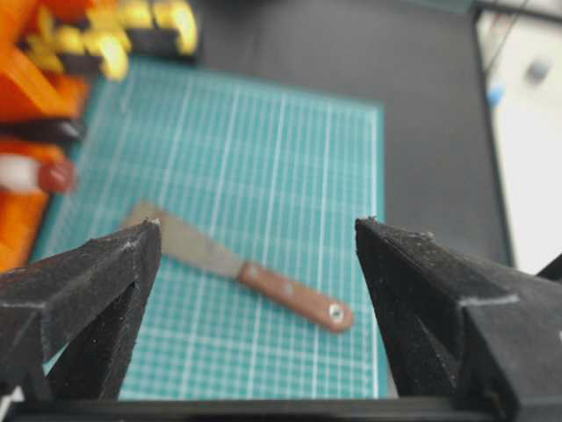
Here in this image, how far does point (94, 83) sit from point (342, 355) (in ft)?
1.199

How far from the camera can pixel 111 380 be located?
0.126 metres

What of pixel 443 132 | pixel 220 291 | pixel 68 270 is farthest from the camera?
pixel 443 132

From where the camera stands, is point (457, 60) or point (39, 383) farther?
point (457, 60)

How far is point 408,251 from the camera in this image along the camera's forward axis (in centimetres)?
11.7

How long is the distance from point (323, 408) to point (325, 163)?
0.497 m

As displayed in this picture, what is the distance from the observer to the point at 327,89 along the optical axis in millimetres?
626

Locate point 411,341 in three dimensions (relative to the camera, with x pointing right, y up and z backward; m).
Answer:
(0.032, -0.031, -0.129)

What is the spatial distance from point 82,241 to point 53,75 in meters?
0.157

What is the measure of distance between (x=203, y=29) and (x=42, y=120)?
36.7 centimetres

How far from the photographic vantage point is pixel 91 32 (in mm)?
368

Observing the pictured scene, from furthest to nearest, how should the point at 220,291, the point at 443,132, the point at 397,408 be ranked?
the point at 443,132, the point at 220,291, the point at 397,408

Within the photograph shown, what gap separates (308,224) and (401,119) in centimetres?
18.6

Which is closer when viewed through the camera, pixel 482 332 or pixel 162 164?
pixel 482 332

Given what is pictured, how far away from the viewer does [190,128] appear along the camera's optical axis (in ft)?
1.836

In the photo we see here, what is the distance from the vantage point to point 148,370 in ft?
1.391

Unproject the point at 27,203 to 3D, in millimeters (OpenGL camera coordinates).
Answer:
(-137, 2, -314)

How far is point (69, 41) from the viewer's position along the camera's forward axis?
1.177 feet

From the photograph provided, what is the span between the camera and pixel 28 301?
0.086 meters

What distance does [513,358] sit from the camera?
0.073m

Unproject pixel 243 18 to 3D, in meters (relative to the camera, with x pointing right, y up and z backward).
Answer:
(-0.033, 0.227, -0.671)

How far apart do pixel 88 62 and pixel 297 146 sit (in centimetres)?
25.9

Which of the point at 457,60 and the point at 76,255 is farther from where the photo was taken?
the point at 457,60
